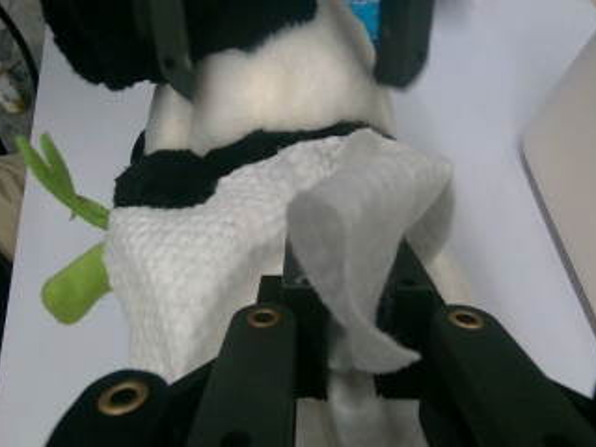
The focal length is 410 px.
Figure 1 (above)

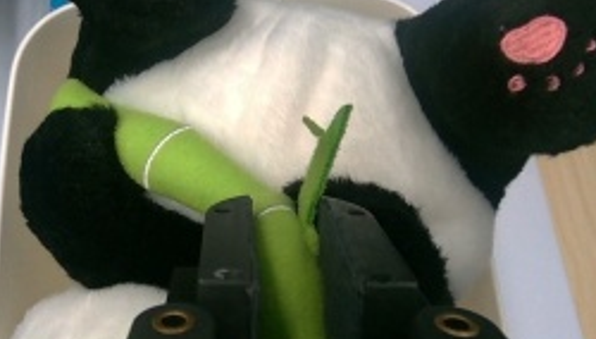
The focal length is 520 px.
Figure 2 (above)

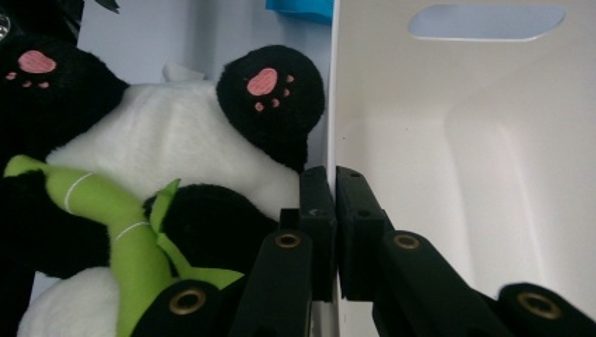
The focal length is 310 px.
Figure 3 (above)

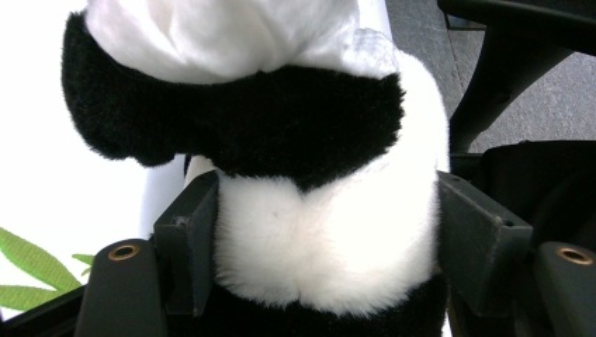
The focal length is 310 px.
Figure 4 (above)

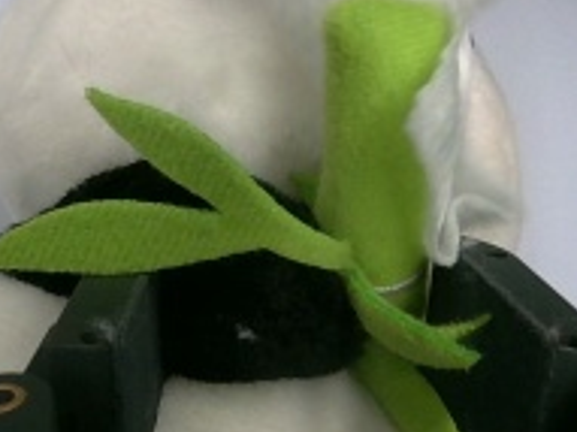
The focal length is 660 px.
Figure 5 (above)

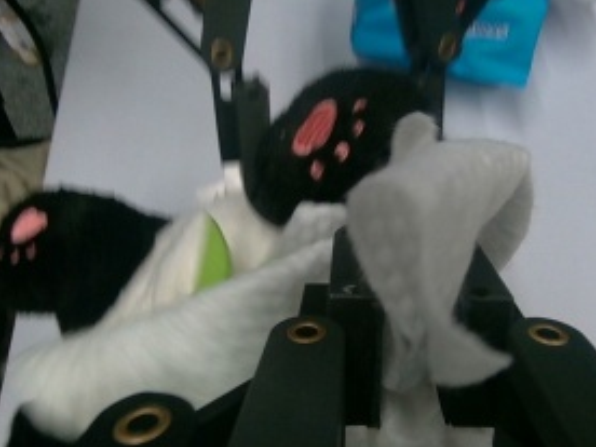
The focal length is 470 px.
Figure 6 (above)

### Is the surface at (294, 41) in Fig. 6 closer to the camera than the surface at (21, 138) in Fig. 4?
No

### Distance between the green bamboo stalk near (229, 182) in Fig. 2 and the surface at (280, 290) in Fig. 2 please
About 3.0 centimetres

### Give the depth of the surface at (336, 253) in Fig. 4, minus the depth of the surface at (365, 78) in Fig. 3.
-13.5 centimetres

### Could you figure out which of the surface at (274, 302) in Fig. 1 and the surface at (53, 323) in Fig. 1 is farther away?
The surface at (53, 323) in Fig. 1

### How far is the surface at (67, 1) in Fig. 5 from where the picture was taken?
About 12.9 centimetres

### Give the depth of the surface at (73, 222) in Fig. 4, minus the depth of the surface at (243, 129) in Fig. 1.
7.2 centimetres

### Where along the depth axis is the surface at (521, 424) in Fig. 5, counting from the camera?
About 7.7 centimetres

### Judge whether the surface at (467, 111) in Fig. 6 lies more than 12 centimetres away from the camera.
Yes

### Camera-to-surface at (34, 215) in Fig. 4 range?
About 20.4 centimetres

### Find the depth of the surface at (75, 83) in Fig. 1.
About 30.3 centimetres

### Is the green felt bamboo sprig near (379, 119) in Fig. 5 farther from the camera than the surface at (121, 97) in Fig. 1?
No

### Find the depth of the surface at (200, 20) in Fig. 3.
About 29.0 centimetres

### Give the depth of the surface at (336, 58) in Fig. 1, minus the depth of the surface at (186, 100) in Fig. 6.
-16.4 centimetres

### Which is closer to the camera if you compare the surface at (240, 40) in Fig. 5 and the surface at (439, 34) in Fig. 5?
The surface at (439, 34) in Fig. 5

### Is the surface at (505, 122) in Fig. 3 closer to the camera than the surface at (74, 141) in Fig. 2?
No

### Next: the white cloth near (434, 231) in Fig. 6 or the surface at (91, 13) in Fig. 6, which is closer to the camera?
The white cloth near (434, 231) in Fig. 6

